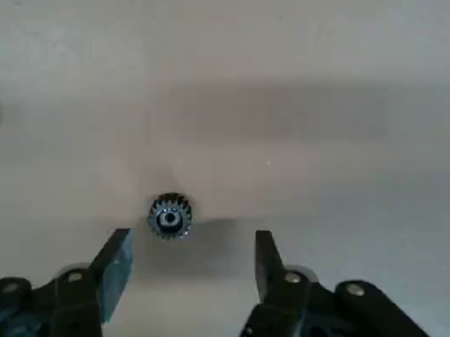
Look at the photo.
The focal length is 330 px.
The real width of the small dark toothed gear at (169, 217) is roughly 22 mm.
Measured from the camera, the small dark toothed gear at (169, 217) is 167 mm away.
